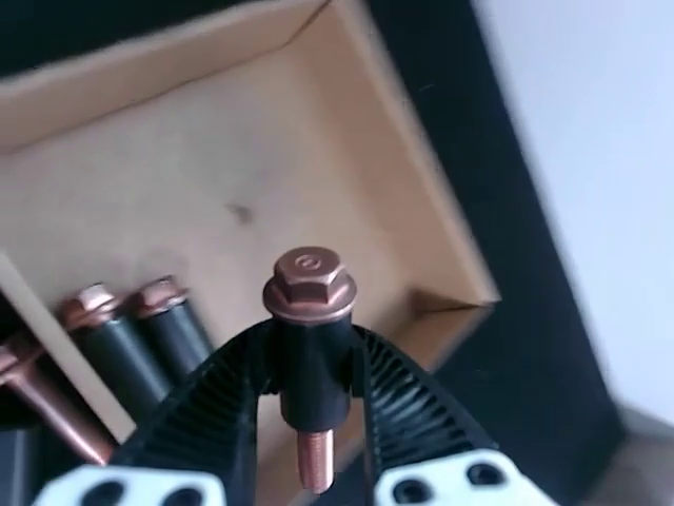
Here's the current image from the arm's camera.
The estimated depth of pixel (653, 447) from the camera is 13.2 in.
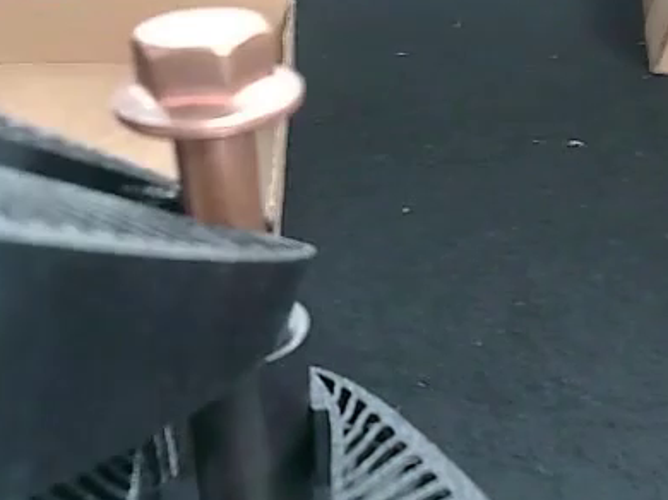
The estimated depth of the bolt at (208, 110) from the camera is 3.8 in.
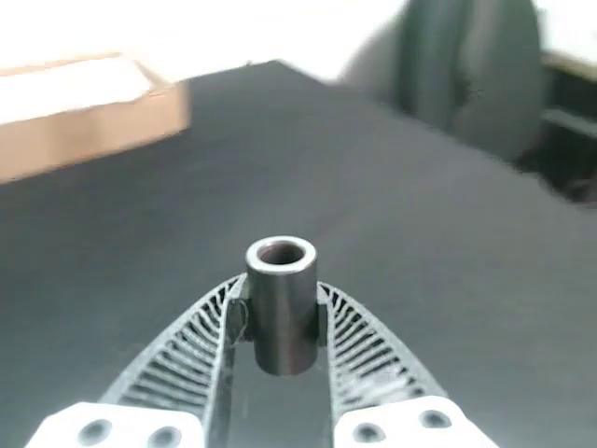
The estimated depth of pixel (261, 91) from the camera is 20.1 in.
